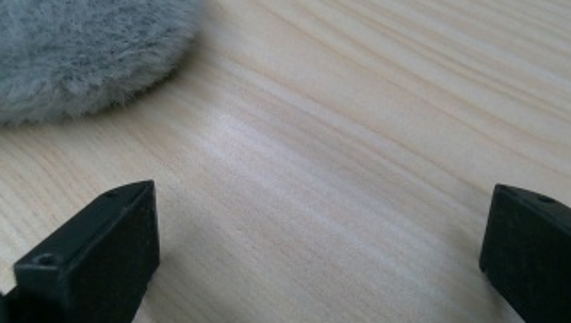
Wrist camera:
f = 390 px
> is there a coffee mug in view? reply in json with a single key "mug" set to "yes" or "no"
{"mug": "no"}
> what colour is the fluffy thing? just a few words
soft bluish grey
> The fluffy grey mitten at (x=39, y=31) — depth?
About 4.2 inches
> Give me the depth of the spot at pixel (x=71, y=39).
About 4.2 inches
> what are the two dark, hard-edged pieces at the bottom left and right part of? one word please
gripper
